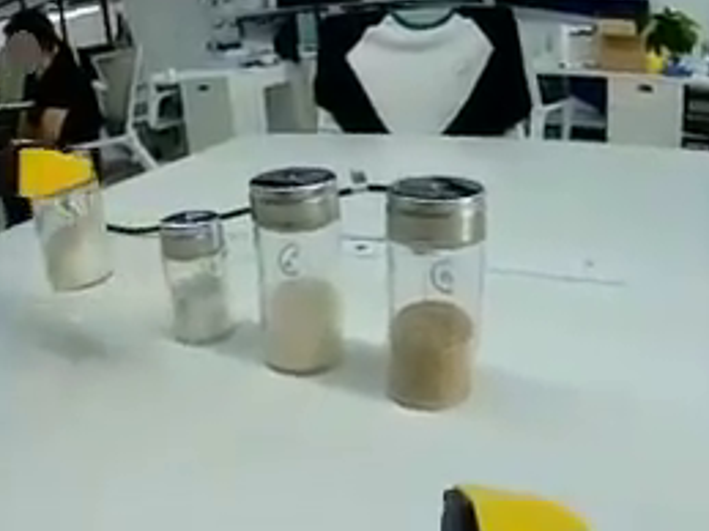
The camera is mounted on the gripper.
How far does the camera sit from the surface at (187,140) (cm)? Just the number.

359.8

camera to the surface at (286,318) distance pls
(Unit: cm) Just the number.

35.3

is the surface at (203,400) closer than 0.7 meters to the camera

Yep.

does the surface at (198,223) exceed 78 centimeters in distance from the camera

Nope.

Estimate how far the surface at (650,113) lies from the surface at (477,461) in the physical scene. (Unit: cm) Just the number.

260.2

